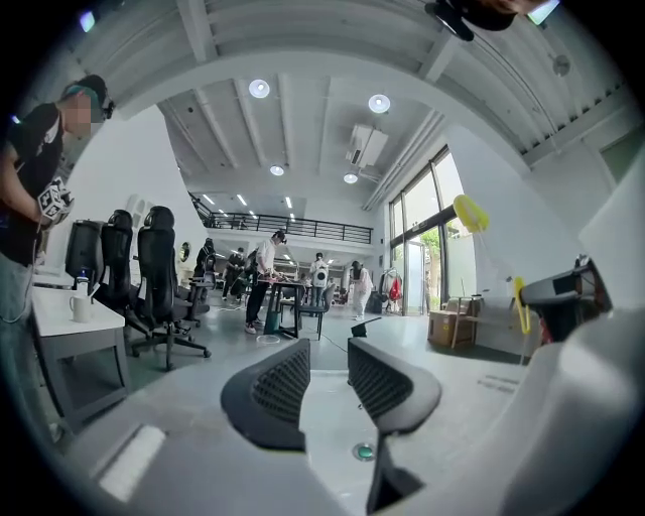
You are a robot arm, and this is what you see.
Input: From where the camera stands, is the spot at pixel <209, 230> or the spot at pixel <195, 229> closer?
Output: the spot at pixel <195, 229>
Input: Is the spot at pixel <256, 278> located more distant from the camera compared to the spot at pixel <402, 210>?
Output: no
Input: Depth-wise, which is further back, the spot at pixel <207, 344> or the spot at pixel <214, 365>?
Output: the spot at pixel <207, 344>
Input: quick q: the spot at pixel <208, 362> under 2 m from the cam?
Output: yes
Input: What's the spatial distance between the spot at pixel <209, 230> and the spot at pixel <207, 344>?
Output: approx. 6.47 m
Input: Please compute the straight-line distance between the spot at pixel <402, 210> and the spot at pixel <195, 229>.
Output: approx. 6.52 m
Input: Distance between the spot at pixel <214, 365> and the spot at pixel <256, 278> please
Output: approx. 1.26 m
